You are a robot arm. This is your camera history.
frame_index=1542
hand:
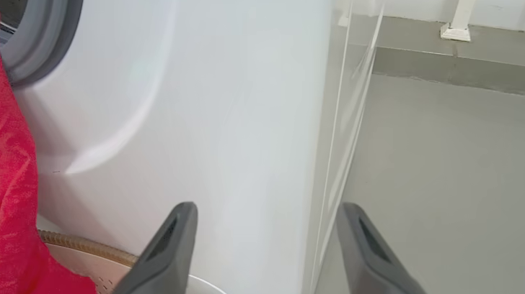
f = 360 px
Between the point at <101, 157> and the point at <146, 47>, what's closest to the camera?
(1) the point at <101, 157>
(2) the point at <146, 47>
(2) the point at <146, 47>
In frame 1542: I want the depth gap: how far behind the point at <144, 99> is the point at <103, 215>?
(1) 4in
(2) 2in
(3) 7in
(1) 4in
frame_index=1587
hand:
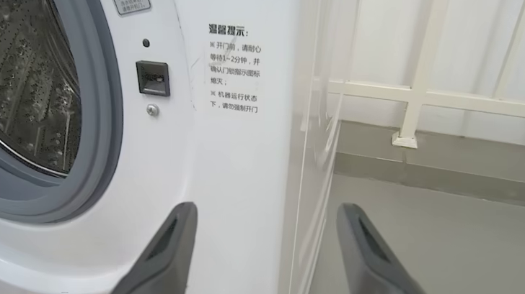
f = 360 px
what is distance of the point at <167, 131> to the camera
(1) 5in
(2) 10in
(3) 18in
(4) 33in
(2) 10in
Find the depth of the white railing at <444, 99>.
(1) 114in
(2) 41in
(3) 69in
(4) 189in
(2) 41in
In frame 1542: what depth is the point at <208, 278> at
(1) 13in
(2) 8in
(1) 13in
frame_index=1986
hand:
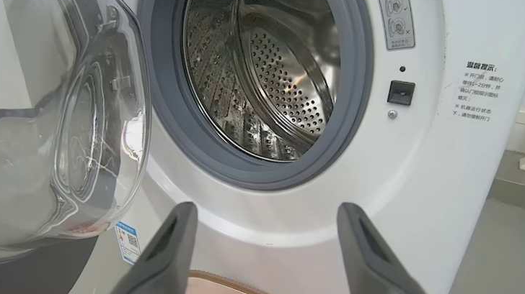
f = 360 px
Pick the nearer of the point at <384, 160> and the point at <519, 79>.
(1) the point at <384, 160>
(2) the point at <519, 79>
(2) the point at <519, 79>
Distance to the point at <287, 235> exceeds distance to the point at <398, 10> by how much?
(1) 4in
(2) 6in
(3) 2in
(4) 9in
(2) 6in
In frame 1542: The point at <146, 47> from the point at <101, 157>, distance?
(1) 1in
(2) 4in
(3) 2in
(2) 4in
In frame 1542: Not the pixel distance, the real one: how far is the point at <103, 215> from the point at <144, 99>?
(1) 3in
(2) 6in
(2) 6in
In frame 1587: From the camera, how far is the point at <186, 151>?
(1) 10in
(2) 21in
(1) 10in
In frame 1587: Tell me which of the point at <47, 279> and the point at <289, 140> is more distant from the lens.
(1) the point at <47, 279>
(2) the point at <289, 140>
(1) the point at <47, 279>
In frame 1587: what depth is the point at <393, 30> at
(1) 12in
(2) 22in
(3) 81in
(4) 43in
(4) 43in
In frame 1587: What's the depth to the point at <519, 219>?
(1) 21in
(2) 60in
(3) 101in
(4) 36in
(4) 36in
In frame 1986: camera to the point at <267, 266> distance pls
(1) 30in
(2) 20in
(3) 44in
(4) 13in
(2) 20in
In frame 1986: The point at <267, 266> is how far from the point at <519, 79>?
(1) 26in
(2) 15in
(2) 15in
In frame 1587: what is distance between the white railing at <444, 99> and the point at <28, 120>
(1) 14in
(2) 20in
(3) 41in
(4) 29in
(3) 41in
